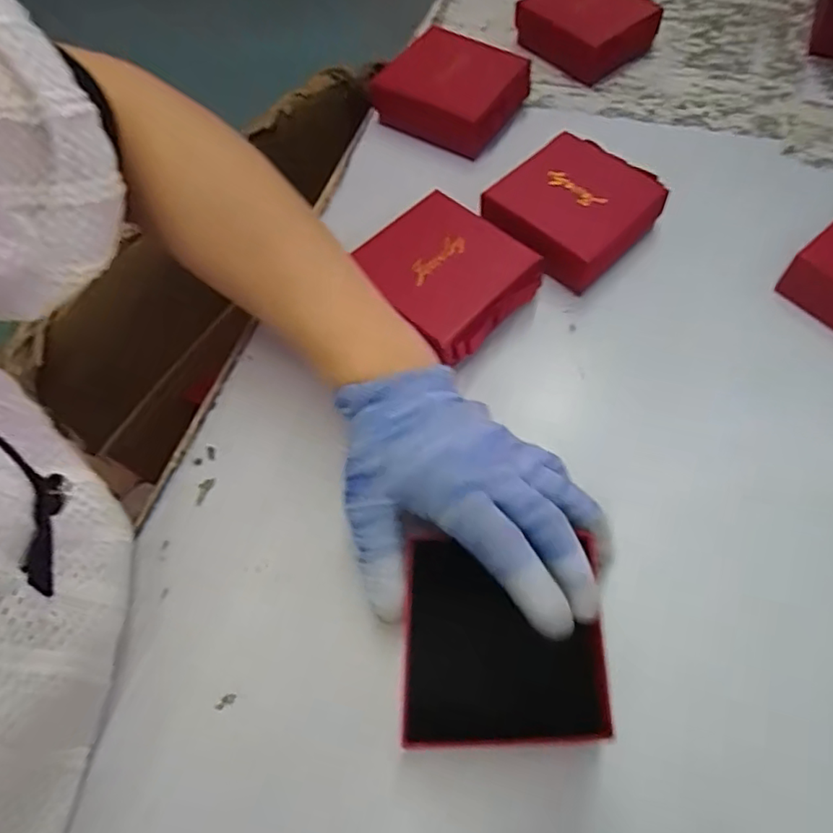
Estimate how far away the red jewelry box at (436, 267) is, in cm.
36.4
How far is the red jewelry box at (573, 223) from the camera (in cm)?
39.1
